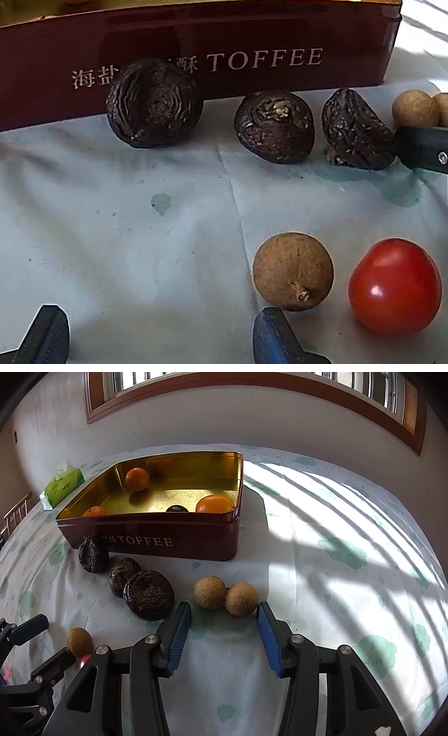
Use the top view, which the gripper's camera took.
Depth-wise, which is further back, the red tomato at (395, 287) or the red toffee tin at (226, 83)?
the red toffee tin
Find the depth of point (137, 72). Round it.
~16 centimeters
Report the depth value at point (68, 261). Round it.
~14 centimeters
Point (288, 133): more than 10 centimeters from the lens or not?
yes
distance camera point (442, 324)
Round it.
~13 centimeters
